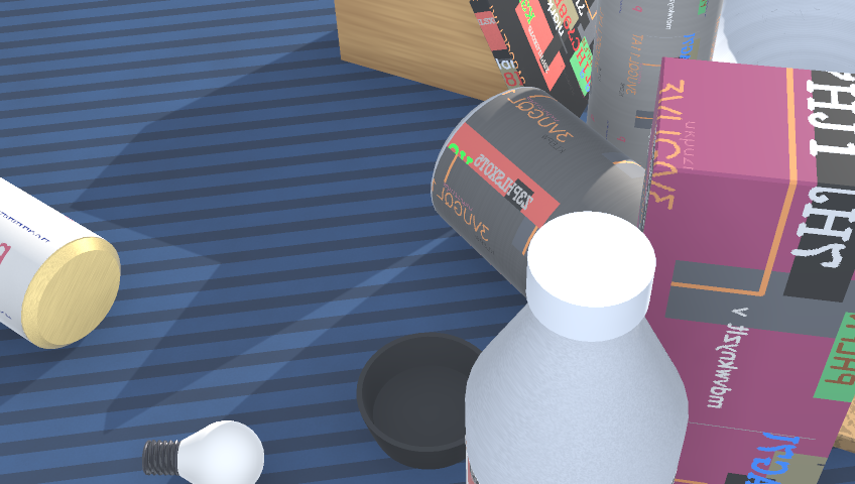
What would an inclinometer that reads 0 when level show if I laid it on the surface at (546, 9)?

66°

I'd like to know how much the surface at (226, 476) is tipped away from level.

60°

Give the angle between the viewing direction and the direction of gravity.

42°

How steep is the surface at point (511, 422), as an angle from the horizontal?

66°

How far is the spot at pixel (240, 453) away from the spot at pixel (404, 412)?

0.072 m

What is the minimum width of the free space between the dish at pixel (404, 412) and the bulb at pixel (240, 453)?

0.040 m

